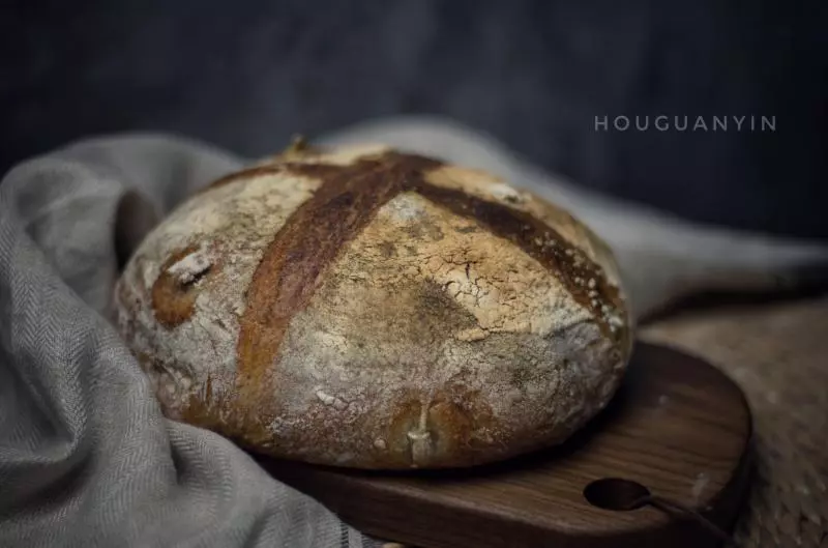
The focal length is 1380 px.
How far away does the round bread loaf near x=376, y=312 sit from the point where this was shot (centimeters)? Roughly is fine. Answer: 56
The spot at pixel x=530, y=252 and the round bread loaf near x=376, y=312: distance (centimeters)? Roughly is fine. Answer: 8
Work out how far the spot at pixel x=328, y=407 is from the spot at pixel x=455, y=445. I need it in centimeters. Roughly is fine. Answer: 5
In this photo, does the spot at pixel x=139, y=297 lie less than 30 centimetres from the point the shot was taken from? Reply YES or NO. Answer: NO
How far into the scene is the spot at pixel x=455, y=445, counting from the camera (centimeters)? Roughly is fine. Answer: 56
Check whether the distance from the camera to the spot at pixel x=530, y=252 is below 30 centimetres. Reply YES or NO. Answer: NO
